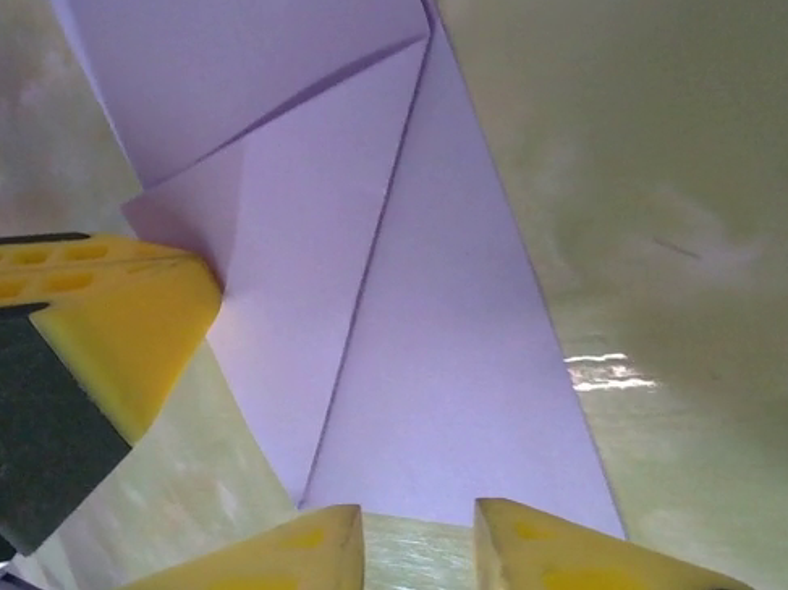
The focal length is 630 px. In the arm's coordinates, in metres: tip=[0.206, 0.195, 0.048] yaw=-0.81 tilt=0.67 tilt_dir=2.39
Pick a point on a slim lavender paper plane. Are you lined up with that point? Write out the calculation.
Slim lavender paper plane: at (427, 403)
Where the gripper would land if it went straight down: (535, 407)
Error right in the image ≈ -0.025 m
Error up in the image ≈ -0.010 m
Image right, in the arm's axes = (cos(yaw), sin(yaw)) = (cos(-0.81), sin(-0.81)) = (0.689, -0.724)
Image up, in the arm's axes = (-sin(yaw), cos(yaw)) = (0.724, 0.689)
Move = error right × image right + error up × image up = -0.025 × (0.689, -0.724) + (-0.010) × (0.724, 0.689) = (-0.024, 0.011) m
New position = tip + move = (0.206, 0.195) + (-0.024, 0.011) = (0.182, 0.206) m
Length of the move = √((-0.024)² + 0.011²) = 0.026 m
Lined up (within 0.02 m)? 0.026 ≥ 0.02, so no
